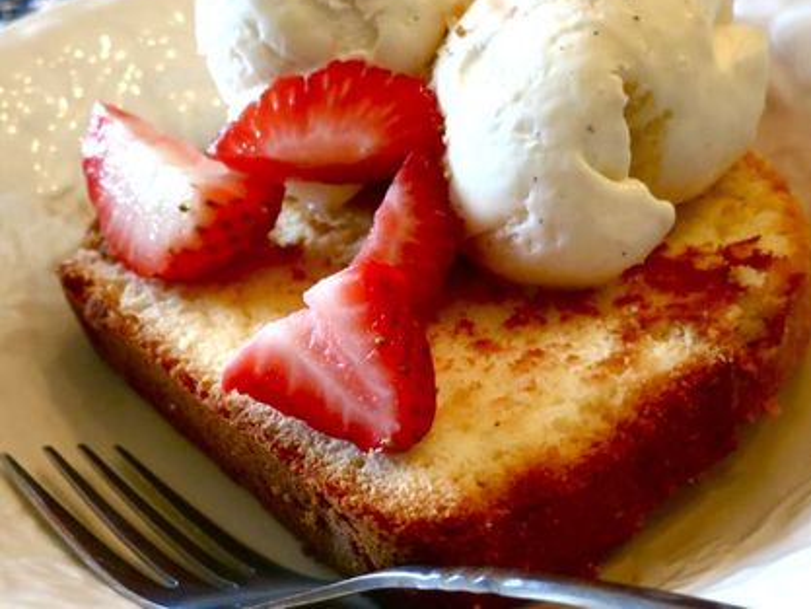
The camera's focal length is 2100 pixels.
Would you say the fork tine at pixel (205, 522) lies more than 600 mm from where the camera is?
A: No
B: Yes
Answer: A
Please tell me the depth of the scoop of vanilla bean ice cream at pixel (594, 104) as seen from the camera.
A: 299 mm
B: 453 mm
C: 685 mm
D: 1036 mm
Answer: A
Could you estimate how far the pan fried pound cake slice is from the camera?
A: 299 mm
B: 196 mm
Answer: A
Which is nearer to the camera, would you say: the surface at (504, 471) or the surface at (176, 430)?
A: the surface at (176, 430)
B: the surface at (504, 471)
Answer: B
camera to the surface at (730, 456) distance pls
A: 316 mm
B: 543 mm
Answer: A
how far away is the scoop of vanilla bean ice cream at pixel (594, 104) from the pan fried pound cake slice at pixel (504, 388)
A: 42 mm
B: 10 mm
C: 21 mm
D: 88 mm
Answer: A
